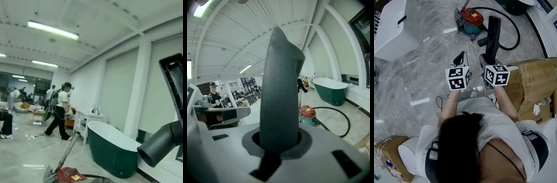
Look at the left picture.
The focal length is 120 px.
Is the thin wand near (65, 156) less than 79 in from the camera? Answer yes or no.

yes

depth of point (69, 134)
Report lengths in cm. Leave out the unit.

336

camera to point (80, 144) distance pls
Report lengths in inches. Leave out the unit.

106

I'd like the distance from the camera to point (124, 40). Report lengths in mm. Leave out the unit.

3041

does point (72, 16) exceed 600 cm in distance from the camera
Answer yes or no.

no

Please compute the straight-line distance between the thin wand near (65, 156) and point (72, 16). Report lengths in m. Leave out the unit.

2.88

